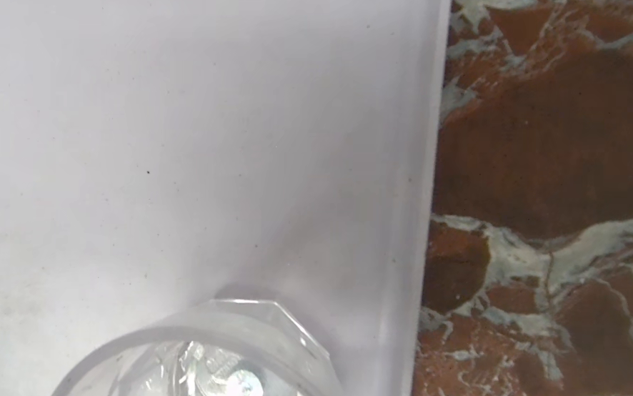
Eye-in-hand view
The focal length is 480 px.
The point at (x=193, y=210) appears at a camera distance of 194mm.
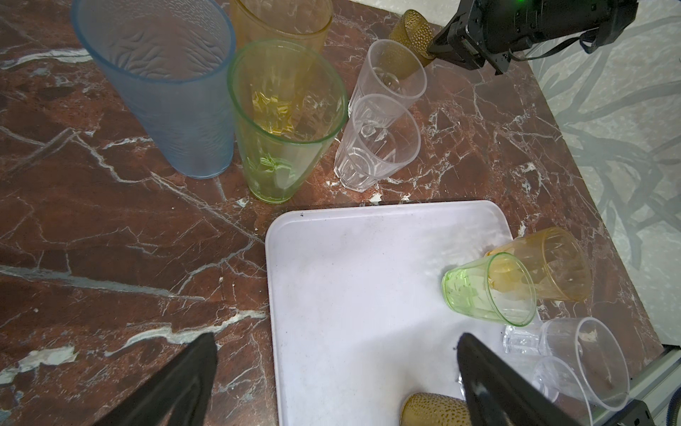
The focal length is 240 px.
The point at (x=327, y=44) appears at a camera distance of 392mm.
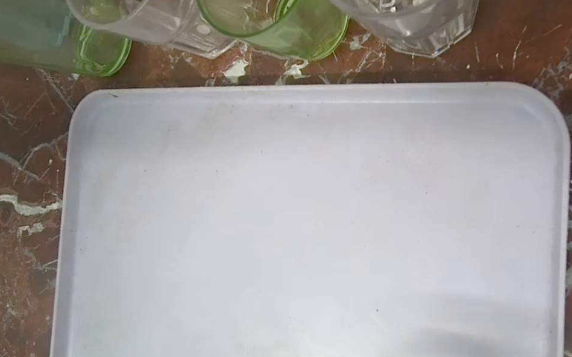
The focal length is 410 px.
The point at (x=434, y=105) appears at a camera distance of 239mm.
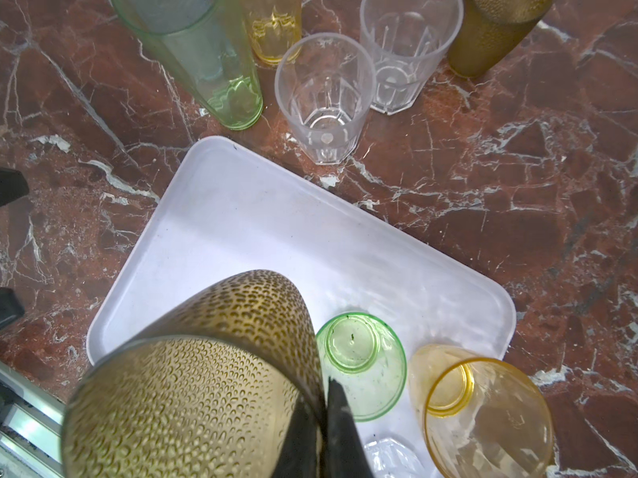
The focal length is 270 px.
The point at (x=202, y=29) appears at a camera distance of 185mm.
